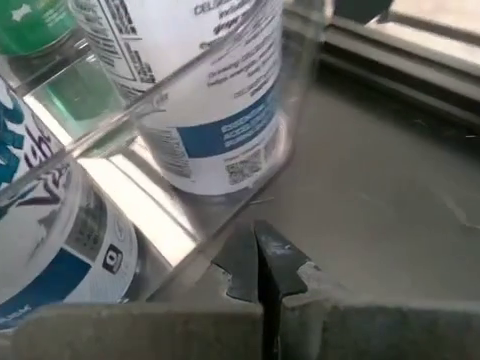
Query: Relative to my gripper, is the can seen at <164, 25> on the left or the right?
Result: I'd say left.
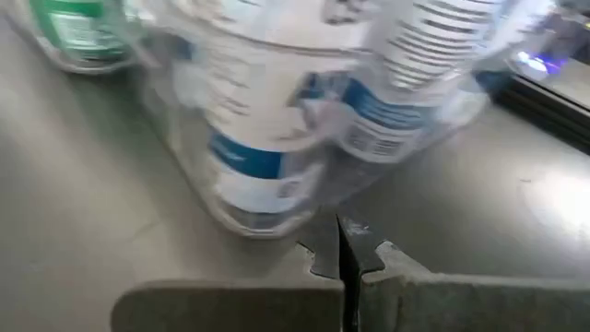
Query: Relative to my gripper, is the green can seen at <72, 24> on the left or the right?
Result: I'd say left.
